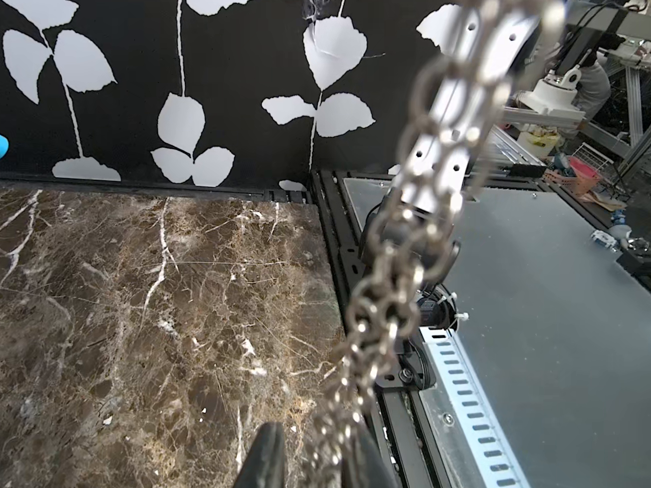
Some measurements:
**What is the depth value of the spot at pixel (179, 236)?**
It's roughly 45 centimeters from the lens.

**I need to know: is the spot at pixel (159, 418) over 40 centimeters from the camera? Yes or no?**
No.

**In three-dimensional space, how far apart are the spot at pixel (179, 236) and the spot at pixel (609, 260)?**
roughly 71 centimeters

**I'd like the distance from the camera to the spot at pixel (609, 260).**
Looks like 60 centimeters.

